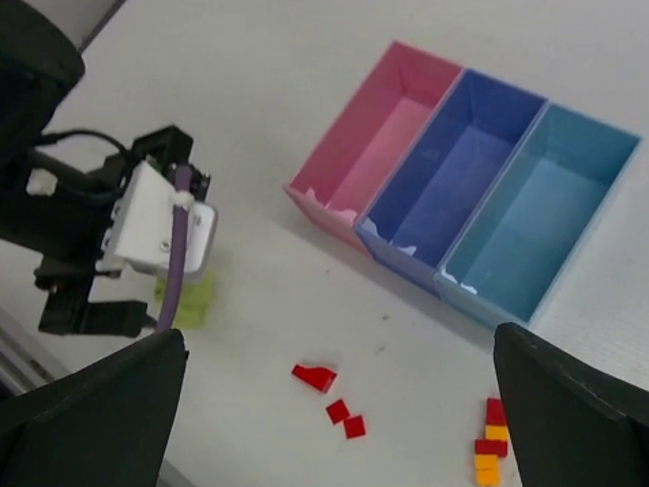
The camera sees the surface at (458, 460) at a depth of 39.5 cm.
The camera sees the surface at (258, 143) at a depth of 56.9 cm.
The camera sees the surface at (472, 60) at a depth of 52.8 cm.
